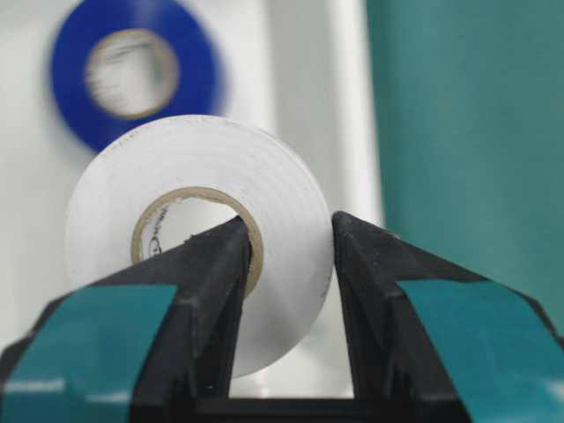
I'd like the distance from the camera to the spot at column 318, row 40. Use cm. 21.8 centimetres
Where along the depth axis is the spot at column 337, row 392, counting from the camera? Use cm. 22.5 centimetres
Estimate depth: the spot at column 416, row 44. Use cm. 23.3 centimetres
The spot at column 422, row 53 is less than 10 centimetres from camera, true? No
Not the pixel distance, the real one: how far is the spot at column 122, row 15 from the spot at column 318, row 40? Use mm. 80 millimetres
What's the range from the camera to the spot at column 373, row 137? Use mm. 236 millimetres
